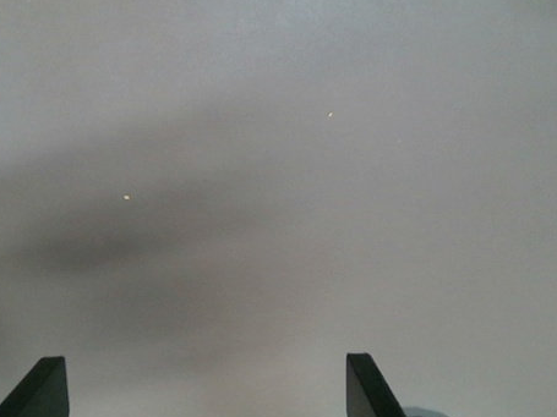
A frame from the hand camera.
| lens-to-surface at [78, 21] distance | 466 mm |
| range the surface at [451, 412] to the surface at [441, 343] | 112 mm |
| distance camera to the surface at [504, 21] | 493 mm |
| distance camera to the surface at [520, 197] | 559 mm |
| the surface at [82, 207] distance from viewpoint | 532 mm |
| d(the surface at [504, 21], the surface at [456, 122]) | 111 mm |
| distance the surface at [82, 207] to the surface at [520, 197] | 502 mm |
